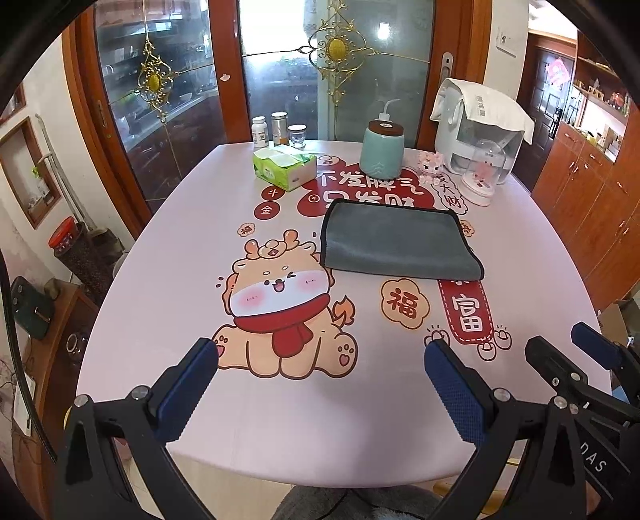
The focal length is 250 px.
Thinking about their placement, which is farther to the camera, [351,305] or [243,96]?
[243,96]

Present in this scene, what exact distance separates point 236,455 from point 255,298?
236 millimetres

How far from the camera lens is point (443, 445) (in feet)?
0.75

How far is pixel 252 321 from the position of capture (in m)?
0.35

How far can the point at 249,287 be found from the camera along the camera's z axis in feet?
1.27

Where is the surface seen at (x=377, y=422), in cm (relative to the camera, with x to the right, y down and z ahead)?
(7.4, 18.9, 26.0)

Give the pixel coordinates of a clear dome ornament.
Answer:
[486,174]

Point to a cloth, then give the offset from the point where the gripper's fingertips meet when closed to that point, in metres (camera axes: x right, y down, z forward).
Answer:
(480, 120), offset (0.426, -0.430, 0.320)

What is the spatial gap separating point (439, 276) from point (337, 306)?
185 mm

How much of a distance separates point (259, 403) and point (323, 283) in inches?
8.14

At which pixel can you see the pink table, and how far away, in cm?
(160, 320), 34.6 cm

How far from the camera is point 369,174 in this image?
0.58 m

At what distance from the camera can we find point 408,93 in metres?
0.63

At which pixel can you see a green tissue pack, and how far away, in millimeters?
[284,166], 507 millimeters

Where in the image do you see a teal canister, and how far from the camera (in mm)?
[382, 150], 523 mm

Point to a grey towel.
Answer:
[396, 242]

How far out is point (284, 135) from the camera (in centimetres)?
69.4

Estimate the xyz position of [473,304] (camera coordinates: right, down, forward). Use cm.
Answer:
(26.6, 5.7, 36.0)

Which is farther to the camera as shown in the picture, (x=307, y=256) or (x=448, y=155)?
(x=448, y=155)

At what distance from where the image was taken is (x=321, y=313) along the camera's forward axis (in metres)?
0.36

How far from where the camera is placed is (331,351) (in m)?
0.32

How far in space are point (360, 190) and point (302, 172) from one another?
14.3cm

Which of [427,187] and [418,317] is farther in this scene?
[427,187]
